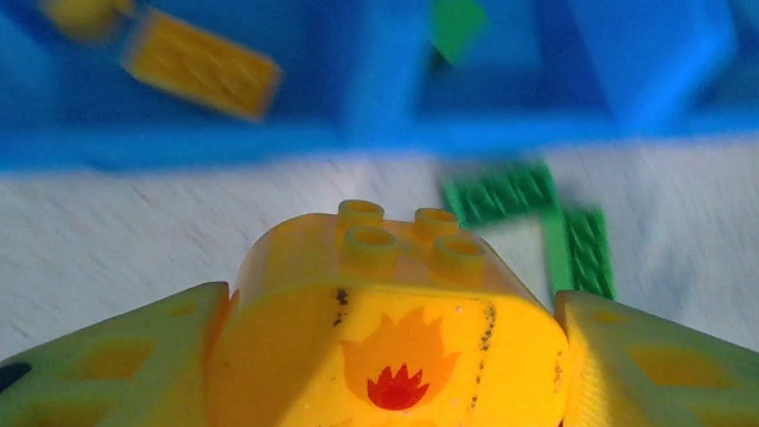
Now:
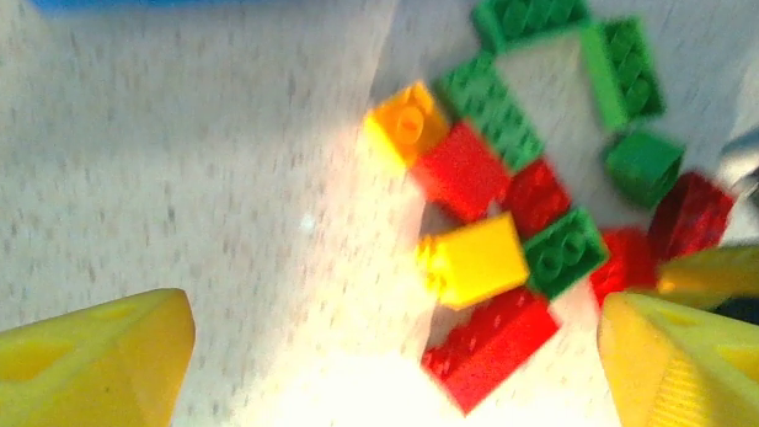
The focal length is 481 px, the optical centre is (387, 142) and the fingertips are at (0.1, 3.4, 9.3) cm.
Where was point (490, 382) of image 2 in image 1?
out of view
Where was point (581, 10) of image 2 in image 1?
[547, 196]
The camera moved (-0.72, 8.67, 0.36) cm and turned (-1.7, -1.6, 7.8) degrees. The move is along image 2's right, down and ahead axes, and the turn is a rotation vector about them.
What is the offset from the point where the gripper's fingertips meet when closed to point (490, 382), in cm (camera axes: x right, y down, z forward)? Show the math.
In image 1: out of view, so can't triangulate
Depth ≈ 22.1 cm
Right of the camera = (x − centre x) × depth / focal length = (490 − 387) × 22.1 / 481 = 4.7 cm
Down from the camera = (y − centre y) × depth / focal length = (382 − 142) × 22.1 / 481 = 11.0 cm
From the fingertips = (right, down, depth) − fingertips = (4.7, 11.0, 22.1) − (0.1, 3.4, 9.3) = (4.6, 7.6, 12.8) cm
If I closed now, would that point be between the fingertips? no
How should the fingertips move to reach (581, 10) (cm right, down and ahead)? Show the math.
In image 1: (547, 196)
Lens distortion: small
Without the rotation = (547, 196) rotated by (1.7, 1.6, -7.8) degrees = (567, 159)
Disparity in y = 159 − 10 = 149 px
Pixels from centre = 159 − 142 = 17 px
Depth = (focal length × move down − pixels from centre × move ahead) / disparity = (481 × 8.67 − 17 × 0.36) / 149 = (4170.27 − 6.12) / 149 = 4164.15 / 149 = 27.9 cm
Right of the camera = (x − centre x) × depth / focal length = (581 − 387) × 27.9 / 481 = 11.3 cm
Down from the camera = (y − centre y) × depth / focal length = (10 − 142) × 27.9 / 481 = -7.7 cm
From the fingertips = (right, down, depth) − fingertips = (11.3, -7.7, 27.9) − (0.1, 3.4, 9.3) = (11.2, -11.1, 18.6) cm
If I closed now, would that point be between the fingertips? no
